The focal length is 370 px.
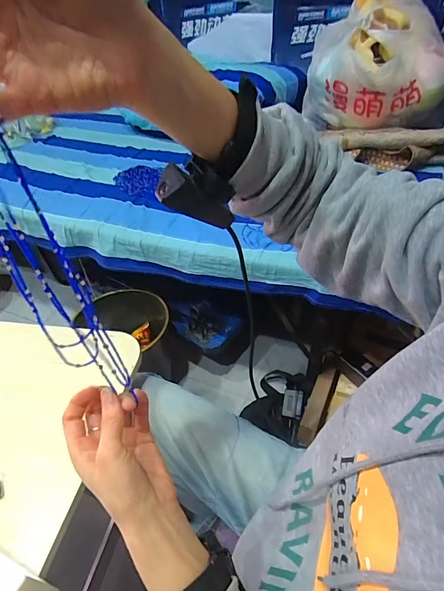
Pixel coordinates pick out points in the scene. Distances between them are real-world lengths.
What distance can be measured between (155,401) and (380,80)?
2.955 feet

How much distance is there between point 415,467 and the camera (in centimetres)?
22.5

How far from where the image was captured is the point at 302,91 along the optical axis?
1.25 metres

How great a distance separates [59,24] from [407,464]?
0.33 metres

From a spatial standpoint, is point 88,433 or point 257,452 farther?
point 257,452

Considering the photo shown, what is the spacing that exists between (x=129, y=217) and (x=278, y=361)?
58.1 centimetres

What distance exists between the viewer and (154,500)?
0.930 ft

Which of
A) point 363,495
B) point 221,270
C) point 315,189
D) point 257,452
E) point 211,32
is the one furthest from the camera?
point 211,32

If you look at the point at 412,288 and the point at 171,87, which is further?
the point at 412,288

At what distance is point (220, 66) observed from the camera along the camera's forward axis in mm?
1164

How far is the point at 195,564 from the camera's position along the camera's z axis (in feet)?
0.90

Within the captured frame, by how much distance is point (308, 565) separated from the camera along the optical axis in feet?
1.03

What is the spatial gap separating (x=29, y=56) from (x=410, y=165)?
0.94m

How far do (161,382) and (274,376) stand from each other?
549 millimetres

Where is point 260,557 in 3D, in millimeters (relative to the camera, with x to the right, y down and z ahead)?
(42, 292, 374)

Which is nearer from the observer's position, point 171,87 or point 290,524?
point 171,87

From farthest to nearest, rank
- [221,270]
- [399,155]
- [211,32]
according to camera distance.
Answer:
[211,32]
[399,155]
[221,270]

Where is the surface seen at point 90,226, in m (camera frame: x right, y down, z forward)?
(-0.310, -0.155, 0.918)

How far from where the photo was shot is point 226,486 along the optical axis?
0.52 meters

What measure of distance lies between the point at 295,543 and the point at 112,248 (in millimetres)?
737

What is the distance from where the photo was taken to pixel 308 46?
1285mm

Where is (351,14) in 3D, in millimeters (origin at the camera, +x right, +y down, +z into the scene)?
(336, -706, 1020)

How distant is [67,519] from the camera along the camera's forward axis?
1.232ft
